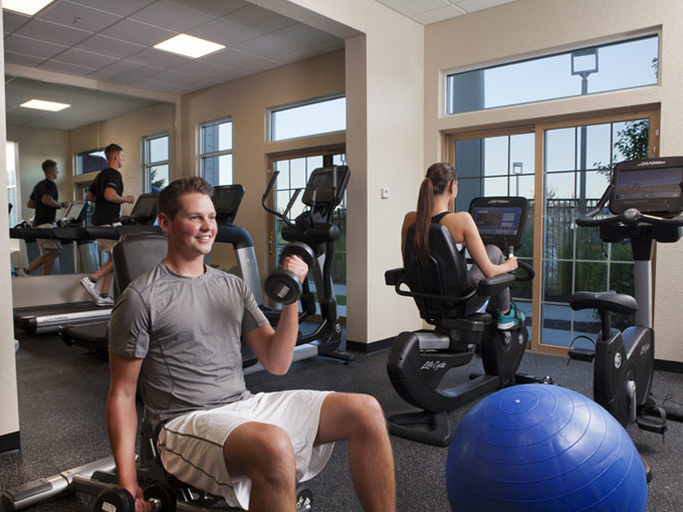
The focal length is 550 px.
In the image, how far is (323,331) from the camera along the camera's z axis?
4.11m

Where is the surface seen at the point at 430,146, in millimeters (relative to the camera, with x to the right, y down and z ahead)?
(785, -973, 4922)

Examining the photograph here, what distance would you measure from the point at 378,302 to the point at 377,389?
3.99 feet

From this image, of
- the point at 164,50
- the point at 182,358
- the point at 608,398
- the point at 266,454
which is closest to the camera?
the point at 266,454

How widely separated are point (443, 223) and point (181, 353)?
1.71m

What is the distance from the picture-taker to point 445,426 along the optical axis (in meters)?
2.68

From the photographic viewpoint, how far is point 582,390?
338 cm

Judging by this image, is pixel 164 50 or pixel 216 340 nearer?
pixel 216 340

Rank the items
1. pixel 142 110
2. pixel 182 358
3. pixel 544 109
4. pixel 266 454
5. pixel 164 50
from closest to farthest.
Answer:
pixel 266 454, pixel 182 358, pixel 544 109, pixel 164 50, pixel 142 110

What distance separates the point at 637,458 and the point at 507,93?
358 cm

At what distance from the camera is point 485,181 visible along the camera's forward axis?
4705 mm

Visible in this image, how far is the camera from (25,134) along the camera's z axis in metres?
5.89

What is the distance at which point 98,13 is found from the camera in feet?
14.8

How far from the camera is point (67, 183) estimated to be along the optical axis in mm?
6155

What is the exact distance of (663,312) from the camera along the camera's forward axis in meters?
3.88

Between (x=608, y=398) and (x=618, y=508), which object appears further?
(x=608, y=398)

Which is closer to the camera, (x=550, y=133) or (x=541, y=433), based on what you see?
(x=541, y=433)

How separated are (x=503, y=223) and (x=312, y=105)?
3222 millimetres

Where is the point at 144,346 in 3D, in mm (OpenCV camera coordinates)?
(-533, 245, 1479)

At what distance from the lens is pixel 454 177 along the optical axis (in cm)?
288

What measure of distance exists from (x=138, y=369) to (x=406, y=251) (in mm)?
1645

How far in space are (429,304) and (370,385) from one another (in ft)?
3.03

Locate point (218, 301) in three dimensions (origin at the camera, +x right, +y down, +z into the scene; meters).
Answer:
(-0.36, 0.13, 1.62)
